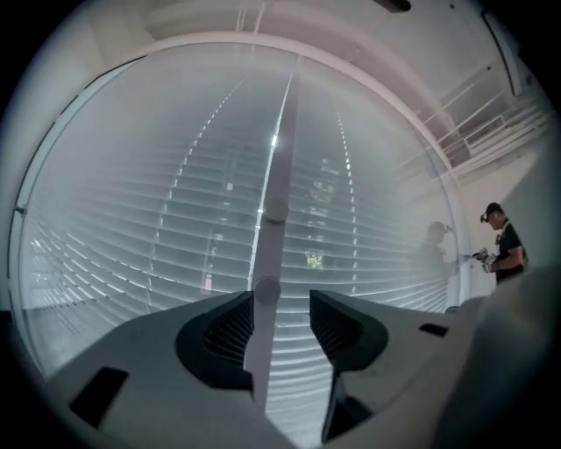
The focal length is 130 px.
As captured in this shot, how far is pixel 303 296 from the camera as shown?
192 millimetres

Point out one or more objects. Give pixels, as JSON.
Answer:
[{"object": "post", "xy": [279, 193]}, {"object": "blinds", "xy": [174, 229]}]
